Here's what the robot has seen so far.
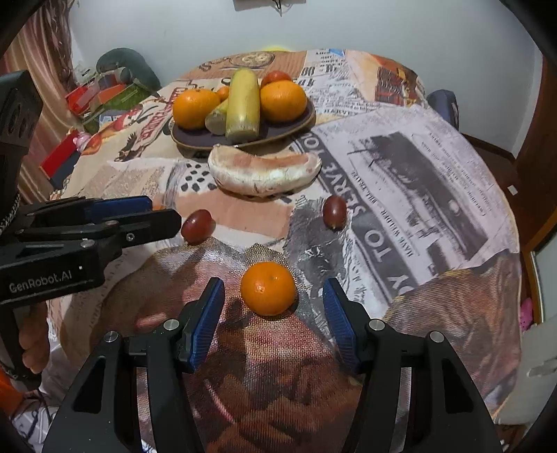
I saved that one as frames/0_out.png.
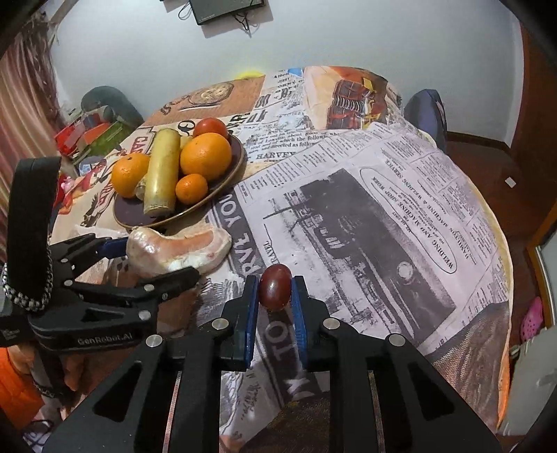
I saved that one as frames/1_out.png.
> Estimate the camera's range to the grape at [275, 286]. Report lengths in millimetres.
116 mm.
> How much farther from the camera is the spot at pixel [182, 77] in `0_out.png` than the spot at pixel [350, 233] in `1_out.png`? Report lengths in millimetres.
276 mm.
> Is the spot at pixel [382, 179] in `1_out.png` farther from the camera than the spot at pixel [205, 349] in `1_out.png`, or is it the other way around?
The spot at pixel [382, 179] in `1_out.png`.
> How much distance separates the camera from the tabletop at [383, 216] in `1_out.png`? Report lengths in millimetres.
166 mm.
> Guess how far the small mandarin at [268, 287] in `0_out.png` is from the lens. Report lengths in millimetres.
122 mm.
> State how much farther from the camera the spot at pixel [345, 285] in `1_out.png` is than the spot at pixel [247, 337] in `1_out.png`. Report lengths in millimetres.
70 mm.
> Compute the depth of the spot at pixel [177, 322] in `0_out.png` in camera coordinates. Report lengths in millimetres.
76 mm.
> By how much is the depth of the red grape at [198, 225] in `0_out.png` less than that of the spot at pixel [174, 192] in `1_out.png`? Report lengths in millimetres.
42 mm.
